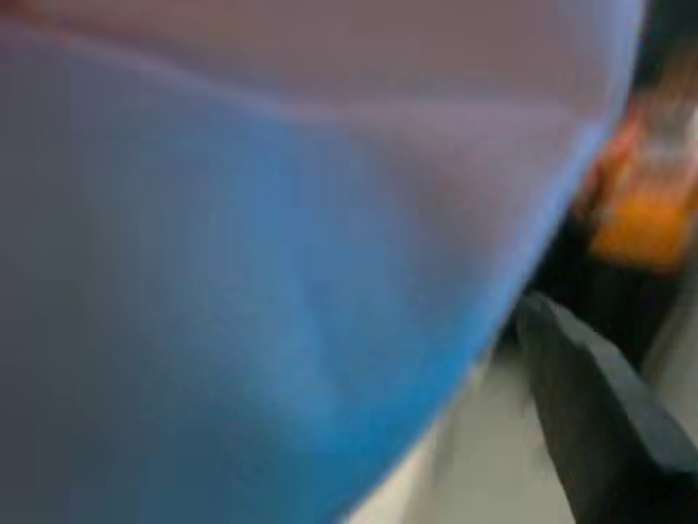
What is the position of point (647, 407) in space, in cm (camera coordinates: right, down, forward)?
(5.4, 2.6, 8.1)

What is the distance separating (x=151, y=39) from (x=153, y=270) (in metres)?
0.092

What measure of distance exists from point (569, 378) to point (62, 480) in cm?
10.5

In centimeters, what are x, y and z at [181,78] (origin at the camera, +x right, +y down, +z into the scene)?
(-6.7, -7.4, 17.6)

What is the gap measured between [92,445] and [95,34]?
14.7cm

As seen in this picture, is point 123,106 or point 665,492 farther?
point 123,106

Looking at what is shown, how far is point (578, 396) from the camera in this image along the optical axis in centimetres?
8.8

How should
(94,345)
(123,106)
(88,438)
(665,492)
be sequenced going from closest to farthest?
(665,492), (88,438), (94,345), (123,106)

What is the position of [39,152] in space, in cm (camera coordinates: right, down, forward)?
(-10.8, -3.9, 15.4)

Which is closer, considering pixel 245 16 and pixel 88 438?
pixel 88 438

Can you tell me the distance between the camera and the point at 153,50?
17.3cm

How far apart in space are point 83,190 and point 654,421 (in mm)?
176

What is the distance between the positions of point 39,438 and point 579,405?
0.122 meters

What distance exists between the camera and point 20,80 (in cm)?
16.1

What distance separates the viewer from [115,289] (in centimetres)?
15.0

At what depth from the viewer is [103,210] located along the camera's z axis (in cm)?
15.8

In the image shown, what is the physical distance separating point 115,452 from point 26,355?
4.4 centimetres

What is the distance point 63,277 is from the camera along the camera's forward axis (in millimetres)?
148

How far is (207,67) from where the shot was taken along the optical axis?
0.180m

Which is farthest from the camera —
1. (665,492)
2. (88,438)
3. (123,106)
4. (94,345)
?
(123,106)

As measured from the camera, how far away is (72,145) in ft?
0.519

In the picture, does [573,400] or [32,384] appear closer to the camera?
[573,400]

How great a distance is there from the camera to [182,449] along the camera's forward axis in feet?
0.417
